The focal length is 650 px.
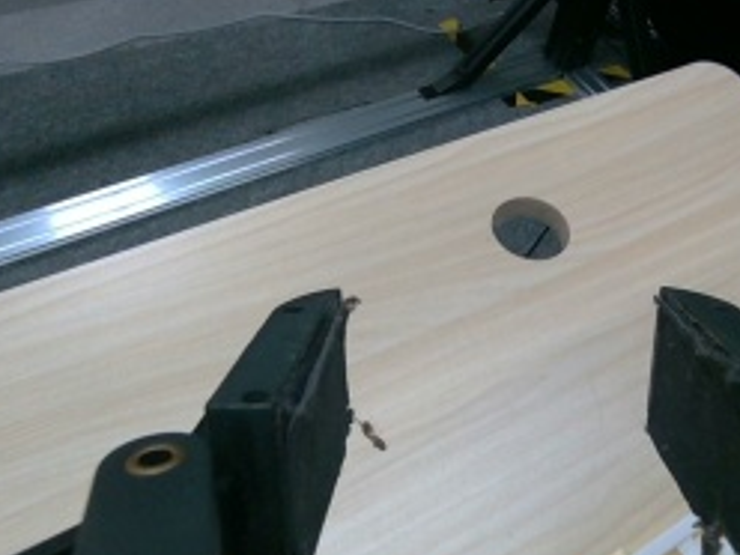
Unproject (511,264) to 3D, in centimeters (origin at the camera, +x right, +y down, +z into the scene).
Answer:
(8.5, -0.8, 37.8)

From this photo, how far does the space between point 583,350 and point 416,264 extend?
107mm

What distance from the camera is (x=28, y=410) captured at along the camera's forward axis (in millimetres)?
322

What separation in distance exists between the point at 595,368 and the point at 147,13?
1.47 metres

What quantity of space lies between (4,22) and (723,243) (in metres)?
1.55

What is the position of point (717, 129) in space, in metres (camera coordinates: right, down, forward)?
(0.256, -0.109, 0.451)

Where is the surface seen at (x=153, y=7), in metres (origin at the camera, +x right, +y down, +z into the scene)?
(-0.477, -0.605, 1.528)

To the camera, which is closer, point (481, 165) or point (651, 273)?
point (651, 273)

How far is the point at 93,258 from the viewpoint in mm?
1139

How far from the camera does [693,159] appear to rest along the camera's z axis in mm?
433

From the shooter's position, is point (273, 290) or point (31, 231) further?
point (31, 231)

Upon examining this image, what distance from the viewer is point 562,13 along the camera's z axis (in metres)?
1.35

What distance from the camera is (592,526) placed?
0.958 ft

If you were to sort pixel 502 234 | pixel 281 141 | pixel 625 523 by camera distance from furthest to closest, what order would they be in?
1. pixel 281 141
2. pixel 502 234
3. pixel 625 523

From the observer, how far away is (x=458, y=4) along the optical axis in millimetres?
1596

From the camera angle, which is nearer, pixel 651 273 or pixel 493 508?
pixel 493 508

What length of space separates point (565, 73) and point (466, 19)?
0.29m

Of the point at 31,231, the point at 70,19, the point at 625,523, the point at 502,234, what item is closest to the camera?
the point at 625,523

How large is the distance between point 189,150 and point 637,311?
1.08 m

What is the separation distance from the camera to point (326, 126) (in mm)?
1317

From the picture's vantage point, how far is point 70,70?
139.3cm

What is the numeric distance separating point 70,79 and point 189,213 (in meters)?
0.43

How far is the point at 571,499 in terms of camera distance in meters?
0.30
